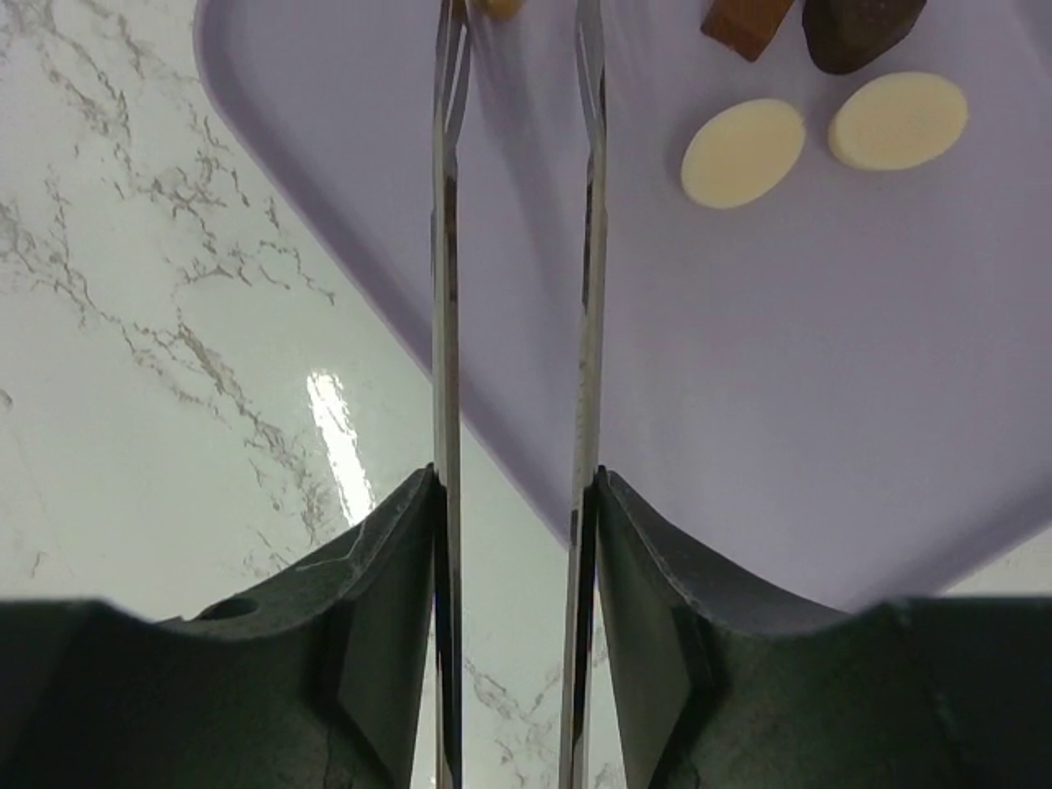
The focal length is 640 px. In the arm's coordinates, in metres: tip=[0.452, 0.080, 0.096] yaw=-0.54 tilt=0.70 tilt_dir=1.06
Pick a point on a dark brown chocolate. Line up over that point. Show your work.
Dark brown chocolate: at (848, 32)
Where the gripper would land: (521, 418)
Gap right in the picture: about 0.096 m
Gap up in the picture: about 0.118 m
Picture right, in the arm's axes = (cos(yaw), sin(yaw)) = (cos(-0.54), sin(-0.54)) = (0.858, -0.514)
Picture up, in the arm's axes = (-sin(yaw), cos(yaw)) = (0.514, 0.858)
Move = gap right * picture right + gap up * picture up = 0.096 * (0.858, -0.514) + 0.118 * (0.514, 0.858) = (0.143, 0.052) m
New position = tip + move = (0.452, 0.080) + (0.143, 0.052) = (0.595, 0.132) m
Length of the move = sqrt(0.143^2 + 0.052^2) = 0.152 m
Lined up already (within 0.02 m)? 0.152 >= 0.02, so no
